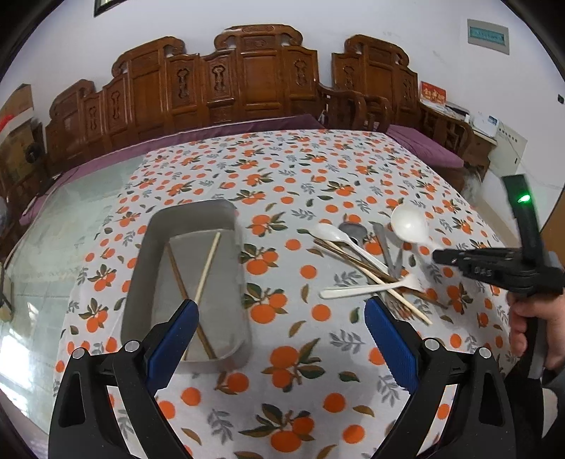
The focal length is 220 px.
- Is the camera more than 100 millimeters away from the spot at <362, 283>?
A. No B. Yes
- B
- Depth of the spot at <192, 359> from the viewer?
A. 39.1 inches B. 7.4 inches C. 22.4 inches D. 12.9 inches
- B
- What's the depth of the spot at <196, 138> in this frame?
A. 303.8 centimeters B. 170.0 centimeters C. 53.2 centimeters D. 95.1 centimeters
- D
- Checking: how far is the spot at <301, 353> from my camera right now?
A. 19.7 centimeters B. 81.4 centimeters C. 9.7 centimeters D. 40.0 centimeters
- A
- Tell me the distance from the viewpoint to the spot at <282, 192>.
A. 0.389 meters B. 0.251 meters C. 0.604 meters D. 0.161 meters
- A
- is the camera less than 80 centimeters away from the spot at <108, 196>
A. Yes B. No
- A
